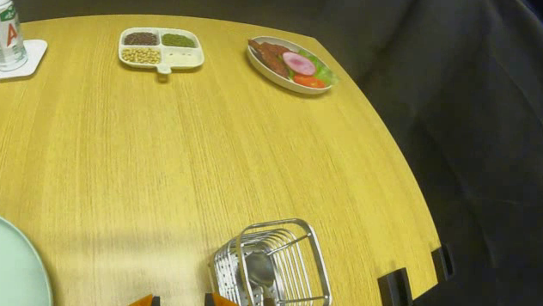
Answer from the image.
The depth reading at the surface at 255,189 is 13.8 inches.
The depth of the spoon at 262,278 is 10.1 inches.
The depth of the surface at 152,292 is 8.7 inches.
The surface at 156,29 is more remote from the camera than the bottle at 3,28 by 10.7 inches.
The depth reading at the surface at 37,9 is 15.4 inches.
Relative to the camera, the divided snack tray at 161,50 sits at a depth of 18.0 inches.
